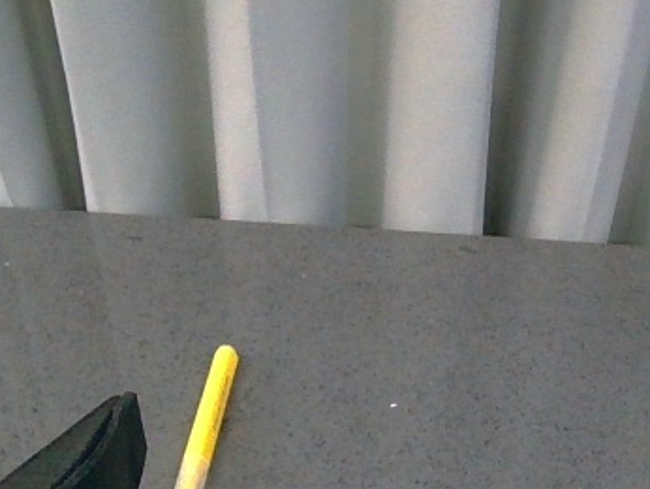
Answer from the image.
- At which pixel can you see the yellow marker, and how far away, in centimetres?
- (x=203, y=435), 43.2 centimetres
